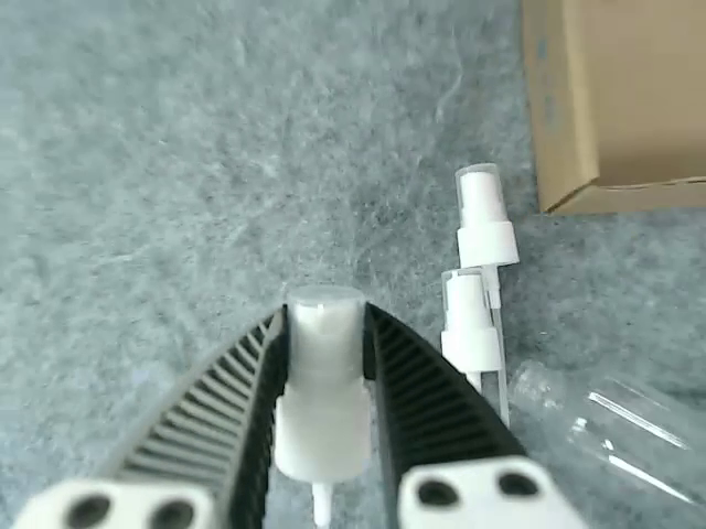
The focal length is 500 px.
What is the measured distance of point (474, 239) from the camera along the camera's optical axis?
0.679 feet

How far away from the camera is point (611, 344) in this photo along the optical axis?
0.705ft

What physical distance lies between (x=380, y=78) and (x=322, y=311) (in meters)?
0.17

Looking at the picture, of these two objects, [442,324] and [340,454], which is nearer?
[340,454]

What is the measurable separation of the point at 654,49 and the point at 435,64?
98 mm

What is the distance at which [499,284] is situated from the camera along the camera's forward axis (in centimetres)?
22.5

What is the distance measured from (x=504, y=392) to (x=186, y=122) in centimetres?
21.1

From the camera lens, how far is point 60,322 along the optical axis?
25.9cm

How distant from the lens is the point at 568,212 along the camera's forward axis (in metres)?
0.22

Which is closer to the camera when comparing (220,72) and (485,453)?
(485,453)

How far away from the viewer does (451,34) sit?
0.26 metres

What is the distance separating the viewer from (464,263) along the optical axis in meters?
0.21

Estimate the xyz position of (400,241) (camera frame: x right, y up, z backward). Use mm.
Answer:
(24, 13, -239)

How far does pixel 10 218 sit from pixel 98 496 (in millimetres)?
259

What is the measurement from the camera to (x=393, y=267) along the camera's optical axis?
0.24 meters

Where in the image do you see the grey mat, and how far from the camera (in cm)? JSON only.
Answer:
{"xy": [167, 142], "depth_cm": 26.8}

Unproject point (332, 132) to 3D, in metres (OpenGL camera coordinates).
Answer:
(-0.010, 0.070, -0.256)
